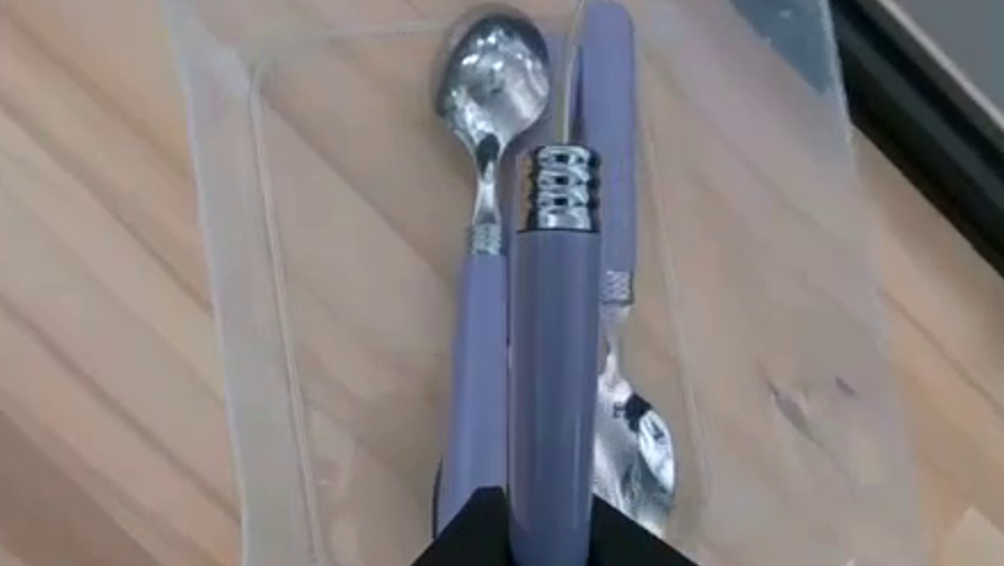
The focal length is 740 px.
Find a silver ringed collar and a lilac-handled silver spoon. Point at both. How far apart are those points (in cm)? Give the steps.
Silver ringed collar: pixel (553, 190), depth ≈ 8.9 cm
Lilac-handled silver spoon: pixel (548, 361), depth ≈ 8.8 cm
Difference across the image ≈ 2.1 cm
Depth difference = 8.9 - 8.8 = 0.1 cm
Total distance = √(difference across the image² + depth difference²) = √(2.1² + 0.1²) = 2.1 cm
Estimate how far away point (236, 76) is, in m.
0.23
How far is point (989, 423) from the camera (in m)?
0.24
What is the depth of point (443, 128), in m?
0.23
